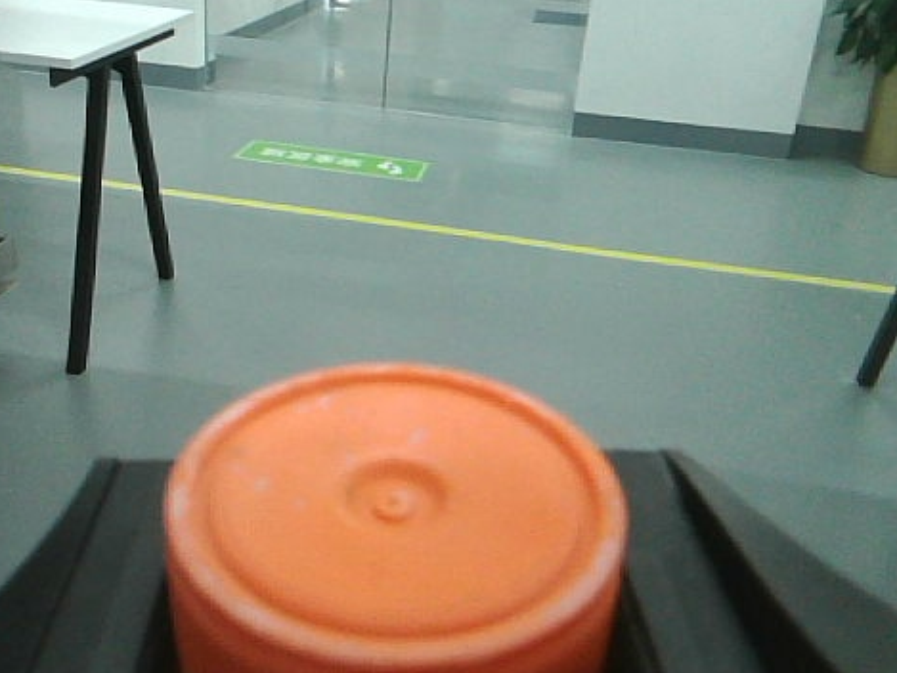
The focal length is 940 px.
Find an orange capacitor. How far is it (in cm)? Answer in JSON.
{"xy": [394, 542], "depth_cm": 8.1}
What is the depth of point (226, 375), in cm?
219.1
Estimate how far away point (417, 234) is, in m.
3.12
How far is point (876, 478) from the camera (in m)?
1.98
